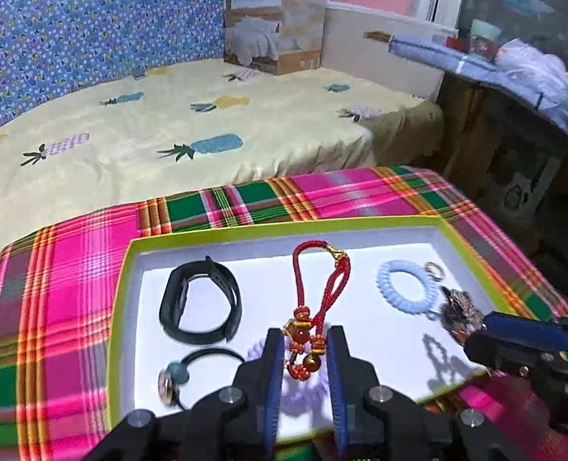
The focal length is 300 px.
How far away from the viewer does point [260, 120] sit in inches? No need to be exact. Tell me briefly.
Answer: Judging by eye, point [260, 120] is 28 inches from the camera.
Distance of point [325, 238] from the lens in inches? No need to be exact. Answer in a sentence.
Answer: Relative to the camera, point [325, 238] sits at a depth of 10 inches.
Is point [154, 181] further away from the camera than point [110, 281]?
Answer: Yes.
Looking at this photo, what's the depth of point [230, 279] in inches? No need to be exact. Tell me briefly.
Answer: The camera sees point [230, 279] at a depth of 8 inches.
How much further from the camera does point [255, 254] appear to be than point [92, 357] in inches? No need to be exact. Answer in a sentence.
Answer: Point [255, 254] sits deeper in the scene than point [92, 357], by 3 inches.
